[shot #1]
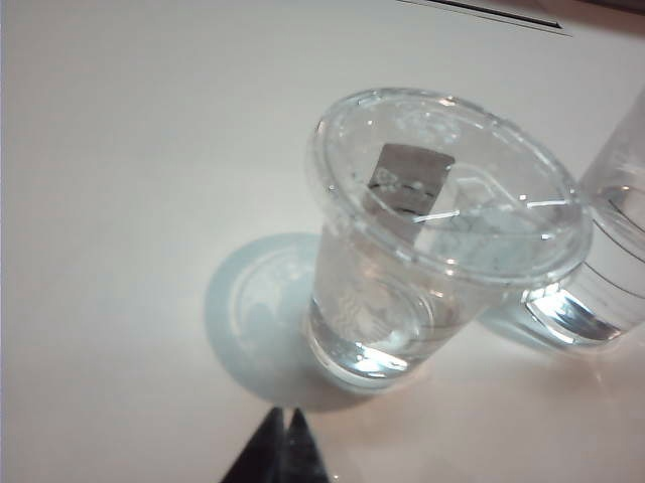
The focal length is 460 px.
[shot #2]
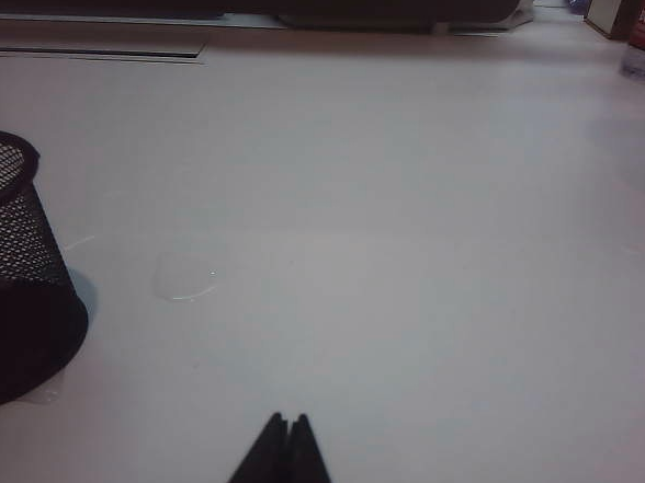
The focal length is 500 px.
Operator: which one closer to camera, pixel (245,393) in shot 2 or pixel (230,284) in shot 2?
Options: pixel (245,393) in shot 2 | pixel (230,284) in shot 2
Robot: pixel (245,393) in shot 2
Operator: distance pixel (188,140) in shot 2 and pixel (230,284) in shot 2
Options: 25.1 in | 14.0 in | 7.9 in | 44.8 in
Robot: 7.9 in
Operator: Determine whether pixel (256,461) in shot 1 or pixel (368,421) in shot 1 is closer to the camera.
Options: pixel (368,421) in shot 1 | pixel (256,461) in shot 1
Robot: pixel (256,461) in shot 1
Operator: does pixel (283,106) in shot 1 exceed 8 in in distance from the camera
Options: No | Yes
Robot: Yes
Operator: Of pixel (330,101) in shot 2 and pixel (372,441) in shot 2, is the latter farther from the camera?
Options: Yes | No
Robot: No
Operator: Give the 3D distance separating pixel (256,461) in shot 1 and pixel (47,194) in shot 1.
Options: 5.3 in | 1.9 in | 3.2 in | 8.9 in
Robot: 8.9 in
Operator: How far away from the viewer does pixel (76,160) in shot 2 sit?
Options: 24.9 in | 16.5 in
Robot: 16.5 in
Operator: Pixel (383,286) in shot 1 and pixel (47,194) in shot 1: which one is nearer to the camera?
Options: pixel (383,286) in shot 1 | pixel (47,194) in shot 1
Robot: pixel (383,286) in shot 1
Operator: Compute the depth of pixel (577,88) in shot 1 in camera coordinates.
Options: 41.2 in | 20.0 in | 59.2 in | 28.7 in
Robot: 20.0 in
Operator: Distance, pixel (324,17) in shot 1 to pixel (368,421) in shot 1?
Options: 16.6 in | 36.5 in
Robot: 16.6 in
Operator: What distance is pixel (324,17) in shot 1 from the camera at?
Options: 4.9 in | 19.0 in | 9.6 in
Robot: 19.0 in
